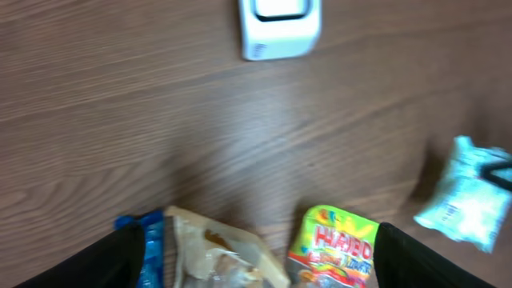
**If we only count the gripper's forward direction, how far is the pale green packet located at x=465, y=212 from the fingertips? Roughly is fine. Answer in a sentence.**
The pale green packet located at x=465, y=212 lies ahead of the gripper tips, along the gripper axis, by 174mm.

**What's the sideways correction so the jaws line up with the pale green packet located at x=465, y=212? Roughly is fine. Answer in a sentence.**
Centering the tool tip on the pale green packet located at x=465, y=212 calls for a sideways translation of 253mm right.

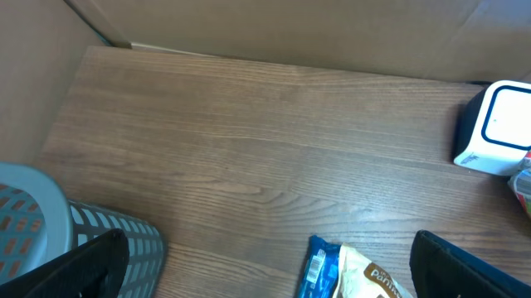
**If we only count the gripper's forward direction, how far is the white barcode scanner from the fingertips? Roughly is fine. Answer in a sentence.**
The white barcode scanner lies ahead of the gripper tips, along the gripper axis, by 282mm.

**What's the sideways correction so the jaws line up with the white barcode scanner? Roughly is fine. Answer in a sentence.**
Centering the tool tip on the white barcode scanner calls for a sideways translation of 331mm right.

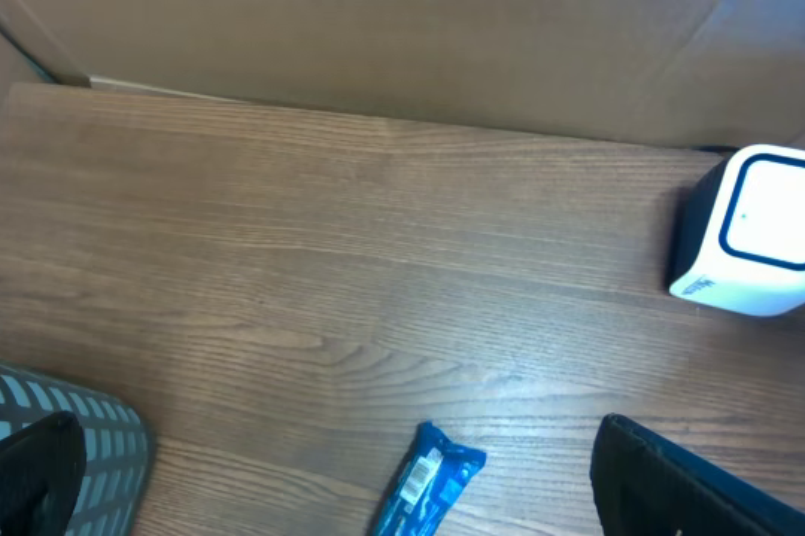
**If we only count the gripper's forward direction, how far is the white barcode scanner from the fingertips? Roughly is fine. Answer in a sentence.**
The white barcode scanner lies ahead of the gripper tips, along the gripper axis, by 288mm.

**What's the sideways correction so the jaws line up with the white barcode scanner? Roughly is fine. Answer in a sentence.**
Centering the tool tip on the white barcode scanner calls for a sideways translation of 331mm right.

